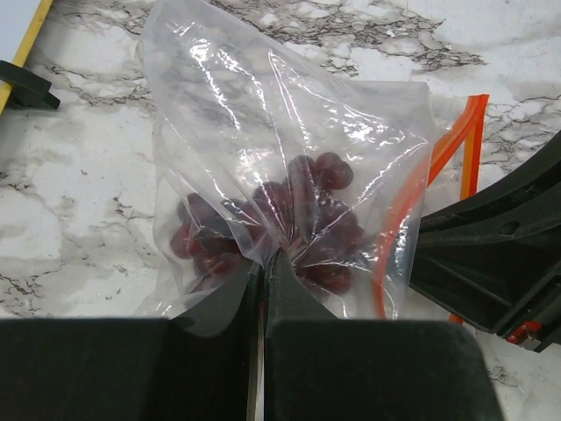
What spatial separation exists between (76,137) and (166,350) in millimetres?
283

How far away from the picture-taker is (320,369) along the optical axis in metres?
0.030

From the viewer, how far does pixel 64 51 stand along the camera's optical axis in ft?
0.923

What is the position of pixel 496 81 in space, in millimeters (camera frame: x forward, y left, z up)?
(306, -192, 121)

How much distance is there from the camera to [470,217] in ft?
0.593

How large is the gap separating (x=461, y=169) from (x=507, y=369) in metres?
0.151

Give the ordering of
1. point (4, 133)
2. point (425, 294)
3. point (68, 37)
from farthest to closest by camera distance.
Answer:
point (68, 37), point (4, 133), point (425, 294)

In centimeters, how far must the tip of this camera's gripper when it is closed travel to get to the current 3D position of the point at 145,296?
12.7

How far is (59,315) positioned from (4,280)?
4.5 centimetres

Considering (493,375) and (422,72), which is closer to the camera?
(493,375)

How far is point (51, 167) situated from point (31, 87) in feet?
0.184

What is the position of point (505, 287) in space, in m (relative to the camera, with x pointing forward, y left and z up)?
(0.175, -0.114, -0.037)

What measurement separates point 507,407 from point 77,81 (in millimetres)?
402

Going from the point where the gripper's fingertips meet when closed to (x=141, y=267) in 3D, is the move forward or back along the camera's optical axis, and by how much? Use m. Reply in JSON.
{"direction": "forward", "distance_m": 0.090}

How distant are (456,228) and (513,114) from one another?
0.619ft

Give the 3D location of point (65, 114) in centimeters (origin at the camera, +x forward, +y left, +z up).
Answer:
(26.6, 17.1, 7.9)

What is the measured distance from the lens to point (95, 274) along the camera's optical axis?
0.774 feet

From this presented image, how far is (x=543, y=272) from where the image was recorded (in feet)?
0.508

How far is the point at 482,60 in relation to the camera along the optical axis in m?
0.311

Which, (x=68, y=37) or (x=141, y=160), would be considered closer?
(x=141, y=160)

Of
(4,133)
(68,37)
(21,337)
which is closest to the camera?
(21,337)

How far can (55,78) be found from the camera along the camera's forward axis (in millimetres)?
274

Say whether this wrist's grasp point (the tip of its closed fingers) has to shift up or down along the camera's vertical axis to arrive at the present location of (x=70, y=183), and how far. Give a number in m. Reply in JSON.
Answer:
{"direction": "up", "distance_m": 0.042}

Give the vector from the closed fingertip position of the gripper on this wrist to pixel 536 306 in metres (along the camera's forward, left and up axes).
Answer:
(0.013, -0.127, -0.025)

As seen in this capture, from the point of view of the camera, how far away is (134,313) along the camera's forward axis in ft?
0.756

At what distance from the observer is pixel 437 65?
0.306 m

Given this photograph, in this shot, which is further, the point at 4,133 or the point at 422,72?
the point at 422,72
